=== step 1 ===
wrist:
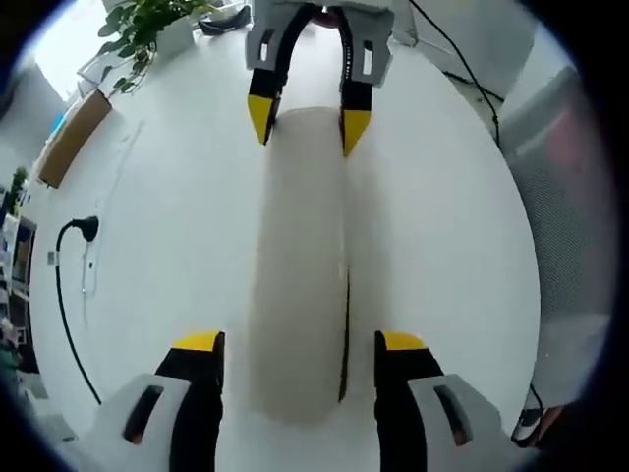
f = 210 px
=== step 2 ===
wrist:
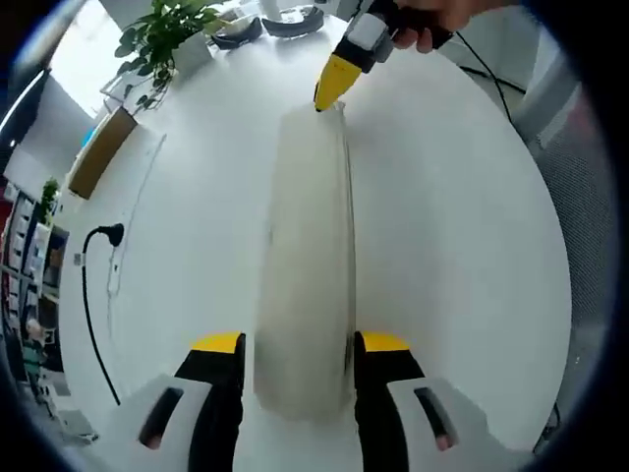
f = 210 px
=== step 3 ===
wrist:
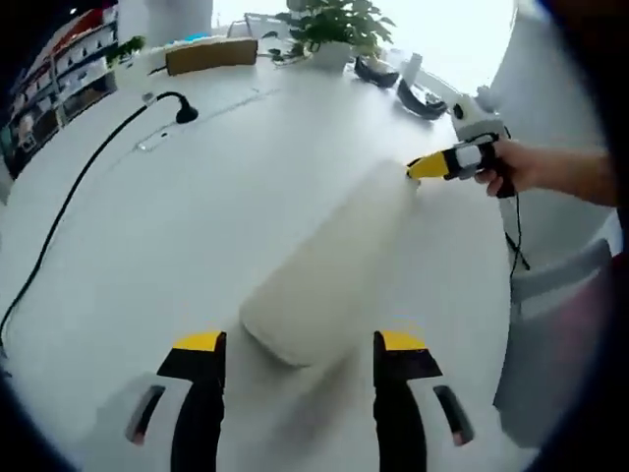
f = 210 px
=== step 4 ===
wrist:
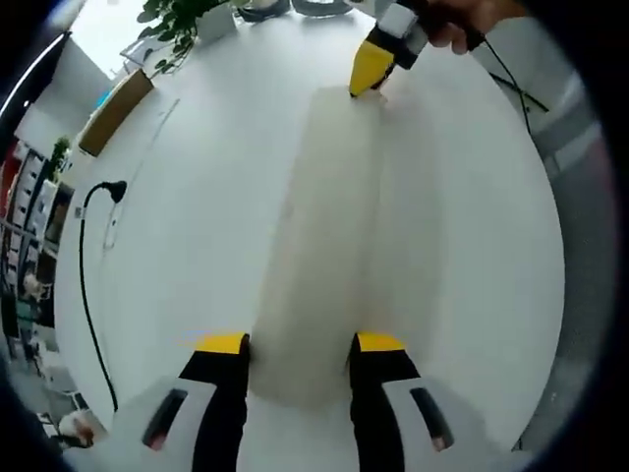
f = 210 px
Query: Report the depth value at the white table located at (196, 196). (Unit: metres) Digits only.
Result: 0.177
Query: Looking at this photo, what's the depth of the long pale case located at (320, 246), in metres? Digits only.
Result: 0.114
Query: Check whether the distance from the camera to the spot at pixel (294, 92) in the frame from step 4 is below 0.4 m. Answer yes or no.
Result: yes
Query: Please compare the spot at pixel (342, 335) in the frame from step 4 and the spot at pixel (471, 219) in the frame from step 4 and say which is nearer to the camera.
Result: spot at pixel (342, 335) in the frame from step 4
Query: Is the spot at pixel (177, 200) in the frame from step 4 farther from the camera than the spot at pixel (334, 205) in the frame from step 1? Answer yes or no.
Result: yes
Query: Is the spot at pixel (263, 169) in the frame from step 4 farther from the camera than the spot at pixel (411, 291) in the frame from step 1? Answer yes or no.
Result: yes
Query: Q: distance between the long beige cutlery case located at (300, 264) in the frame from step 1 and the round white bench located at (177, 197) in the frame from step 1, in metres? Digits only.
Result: 0.149
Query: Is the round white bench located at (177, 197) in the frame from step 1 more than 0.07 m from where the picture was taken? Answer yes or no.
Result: yes
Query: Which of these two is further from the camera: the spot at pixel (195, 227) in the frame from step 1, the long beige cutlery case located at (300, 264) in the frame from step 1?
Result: spot at pixel (195, 227) in the frame from step 1
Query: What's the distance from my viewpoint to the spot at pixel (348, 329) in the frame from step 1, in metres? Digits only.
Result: 0.135
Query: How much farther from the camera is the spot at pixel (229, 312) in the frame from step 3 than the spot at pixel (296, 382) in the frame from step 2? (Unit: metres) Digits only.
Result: 0.039
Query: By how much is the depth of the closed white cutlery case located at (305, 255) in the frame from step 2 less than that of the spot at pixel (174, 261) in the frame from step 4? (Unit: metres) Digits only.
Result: 0.049
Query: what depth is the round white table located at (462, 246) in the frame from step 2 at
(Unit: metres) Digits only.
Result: 0.126
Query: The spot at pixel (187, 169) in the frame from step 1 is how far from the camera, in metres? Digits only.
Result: 0.185
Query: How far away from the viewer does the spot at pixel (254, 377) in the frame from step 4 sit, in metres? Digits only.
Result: 0.099
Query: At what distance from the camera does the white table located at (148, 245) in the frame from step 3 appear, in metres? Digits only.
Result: 0.141
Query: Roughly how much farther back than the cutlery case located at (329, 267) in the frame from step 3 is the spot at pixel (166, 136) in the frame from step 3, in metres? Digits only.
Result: 0.067
